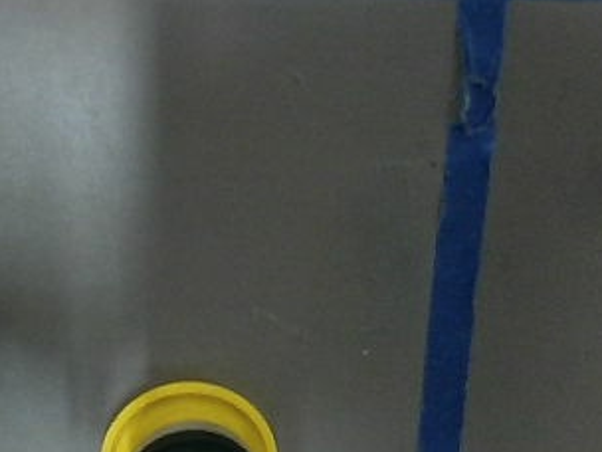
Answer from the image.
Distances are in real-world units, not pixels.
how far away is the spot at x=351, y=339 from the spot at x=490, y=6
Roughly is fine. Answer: 75 millimeters
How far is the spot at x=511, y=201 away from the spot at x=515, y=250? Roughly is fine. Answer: 11 millimeters
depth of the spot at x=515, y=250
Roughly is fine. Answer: 206 millimeters
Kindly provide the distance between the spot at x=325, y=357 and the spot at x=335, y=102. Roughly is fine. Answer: 56 millimeters
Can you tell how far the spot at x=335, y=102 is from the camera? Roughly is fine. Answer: 192 millimeters
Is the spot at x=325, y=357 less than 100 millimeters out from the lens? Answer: No
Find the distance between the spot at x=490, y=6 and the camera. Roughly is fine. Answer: 194 millimeters
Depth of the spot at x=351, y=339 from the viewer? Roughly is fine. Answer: 204 millimeters
